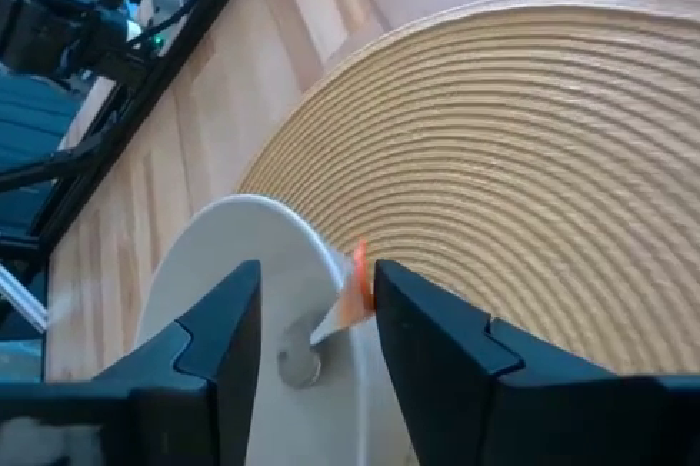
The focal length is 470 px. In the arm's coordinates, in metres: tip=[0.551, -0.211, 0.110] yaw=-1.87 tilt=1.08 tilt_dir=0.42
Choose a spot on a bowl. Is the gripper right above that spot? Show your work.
Bowl: at (329, 418)
Spot straight below the gripper: (531, 321)
Offset right in the image ≈ -0.105 m
Offset up in the image ≈ -0.037 m
Image right, in the arm's axes = (cos(yaw), sin(yaw)) = (cos(-1.87), sin(-1.87)) = (-0.295, -0.956)
Image up, in the arm's axes = (-sin(yaw), cos(yaw)) = (0.956, -0.295)
Move = offset right * image right + offset up * image up = -0.105 * (-0.295, -0.956) + (-0.037) * (0.956, -0.295) = (-0.004, 0.111) m
Target = tip + move = (0.551, -0.211) + (-0.004, 0.111) = (0.547, -0.100) m
Length of the move = sqrt((-0.004)^2 + 0.111^2) = 0.111 m
Lined up (within 0.02 m)? 0.111 >= 0.02, so no
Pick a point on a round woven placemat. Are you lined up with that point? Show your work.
Round woven placemat: at (512, 145)
Spot straight below the gripper: (531, 321)
Offset right in the image ≈ 0.006 m, after correcting for the viewing angle (in raw pixels, the point is left of the landing spot)
Offset up in the image ≈ 0.069 m
Image right, in the arm's axes = (cos(yaw), sin(yaw)) = (cos(-1.87), sin(-1.87)) = (-0.295, -0.956)
Image up, in the arm's axes = (-sin(yaw), cos(yaw)) = (0.956, -0.295)
Move = offset right * image right + offset up * image up = 0.006 * (-0.295, -0.956) + 0.069 * (0.956, -0.295) = (0.064, -0.026) m
Target = tip + move = (0.551, -0.211) + (0.064, -0.026) = (0.615, -0.237) m
Length of the move = sqrt(0.064^2 + (-0.026)^2) = 0.069 m
Lined up (within 0.02 m)? 0.069 >= 0.02, so no
